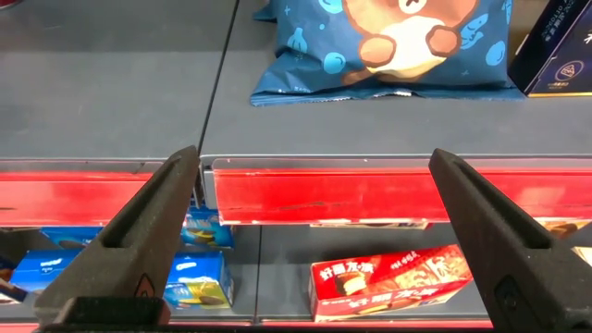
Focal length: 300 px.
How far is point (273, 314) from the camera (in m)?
0.52
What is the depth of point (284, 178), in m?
0.19
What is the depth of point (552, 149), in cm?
19.9
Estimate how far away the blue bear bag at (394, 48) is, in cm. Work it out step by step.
Real size ≈ 16.3 cm
Edges: (275, 52), (506, 46)
Size in the image = √((506 − 275)² + (52 − 46)²) = 231 px
Depth = focal length × real size ÷ size in the image = 300 × 16.3 ÷ 231 = 21.2 cm
